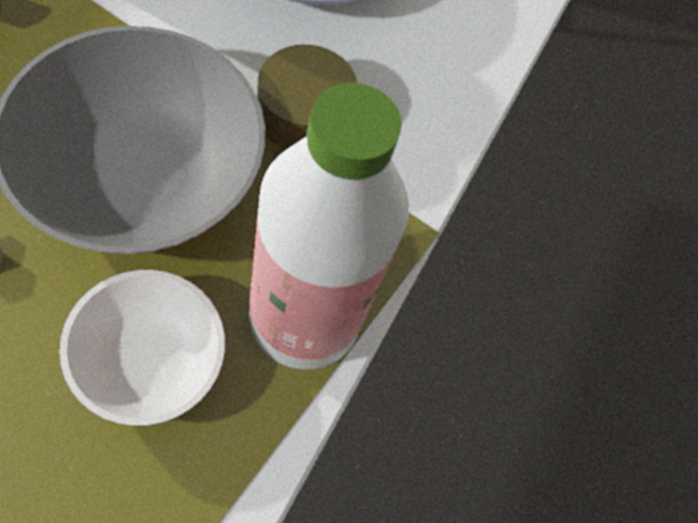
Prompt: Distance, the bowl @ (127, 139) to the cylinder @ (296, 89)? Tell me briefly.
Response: Best guess: 3.9 inches.

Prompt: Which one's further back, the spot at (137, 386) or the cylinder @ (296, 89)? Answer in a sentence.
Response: The cylinder @ (296, 89) is further.

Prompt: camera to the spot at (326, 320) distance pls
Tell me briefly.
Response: Estimated at 13.7 inches.

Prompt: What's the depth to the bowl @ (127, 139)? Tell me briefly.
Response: Close to 17.5 inches.

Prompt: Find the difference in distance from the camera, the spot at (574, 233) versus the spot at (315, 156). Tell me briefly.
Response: 46.4 inches more distance.

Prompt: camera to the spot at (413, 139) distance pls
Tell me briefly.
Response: 18.8 inches, roughly.

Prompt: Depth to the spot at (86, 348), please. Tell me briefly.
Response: Close to 15.1 inches.

